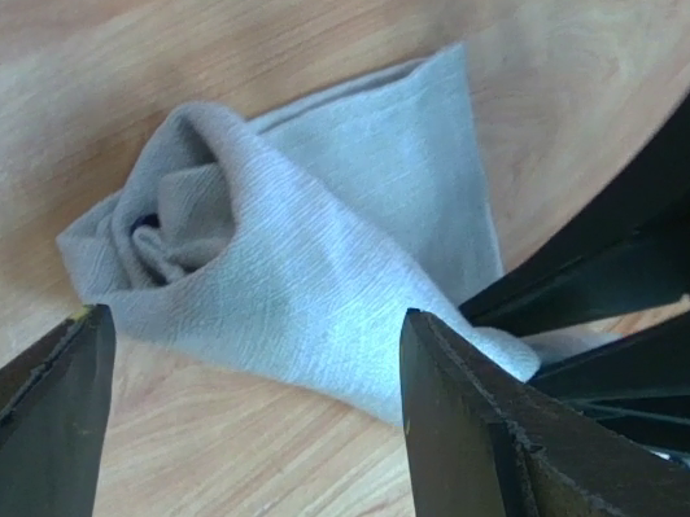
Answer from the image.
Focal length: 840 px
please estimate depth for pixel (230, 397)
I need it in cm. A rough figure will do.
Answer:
23 cm
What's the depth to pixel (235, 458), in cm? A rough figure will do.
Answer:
23 cm
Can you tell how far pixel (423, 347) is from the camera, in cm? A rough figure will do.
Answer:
13 cm
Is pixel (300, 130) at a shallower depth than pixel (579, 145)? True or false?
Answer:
True
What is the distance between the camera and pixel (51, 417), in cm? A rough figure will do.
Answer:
10 cm
